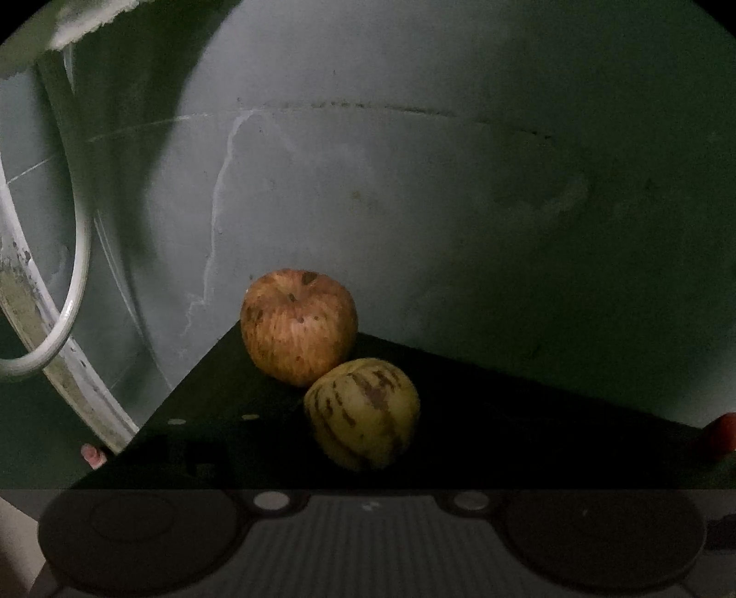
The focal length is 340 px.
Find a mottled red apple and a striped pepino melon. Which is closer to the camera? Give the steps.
Mottled red apple: at (299, 325), depth: about 16.2 cm
Striped pepino melon: at (364, 414), depth: about 12.8 cm
Depths: 12.8 < 16.2
Closer to the camera: striped pepino melon
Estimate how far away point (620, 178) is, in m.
0.116
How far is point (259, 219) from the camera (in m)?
0.208
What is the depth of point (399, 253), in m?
0.188
